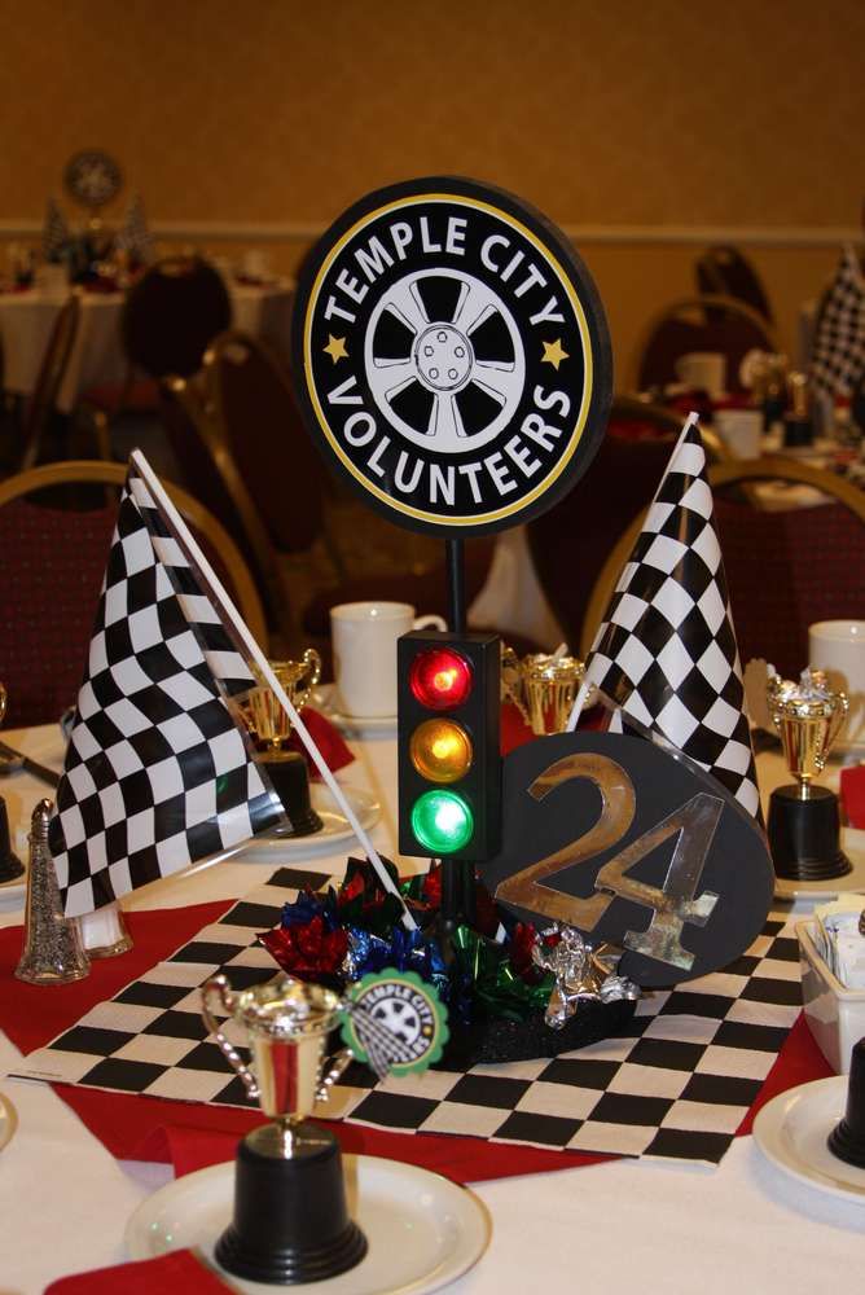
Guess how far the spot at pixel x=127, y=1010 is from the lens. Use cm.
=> 151.7 centimeters
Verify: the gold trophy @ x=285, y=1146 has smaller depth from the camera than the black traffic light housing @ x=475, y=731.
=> yes
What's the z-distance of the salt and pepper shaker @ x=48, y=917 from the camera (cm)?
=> 155.7 centimeters
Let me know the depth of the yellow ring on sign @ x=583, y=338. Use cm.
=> 138.1 centimeters
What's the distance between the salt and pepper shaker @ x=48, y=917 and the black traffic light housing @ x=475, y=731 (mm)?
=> 298 millimeters
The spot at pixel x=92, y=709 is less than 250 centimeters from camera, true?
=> yes
